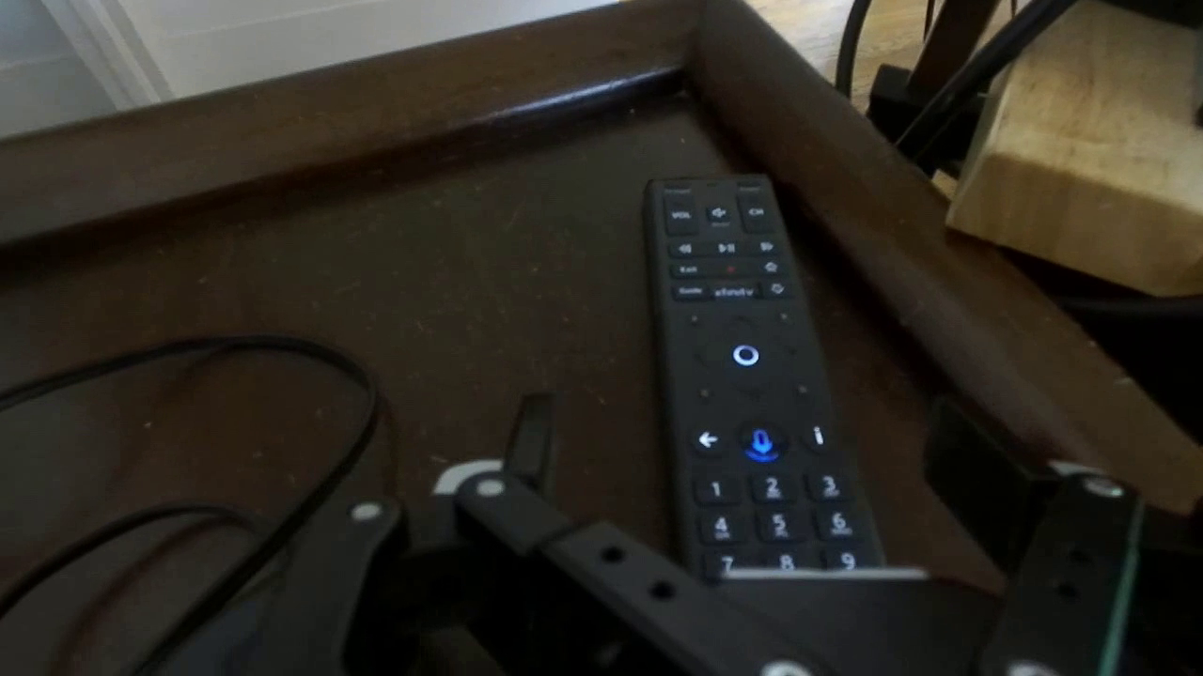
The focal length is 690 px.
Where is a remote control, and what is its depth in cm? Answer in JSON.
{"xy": [771, 496], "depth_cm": 16.6}
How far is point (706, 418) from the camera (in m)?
0.179
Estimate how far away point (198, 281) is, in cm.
23.5
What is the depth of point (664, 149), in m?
0.274
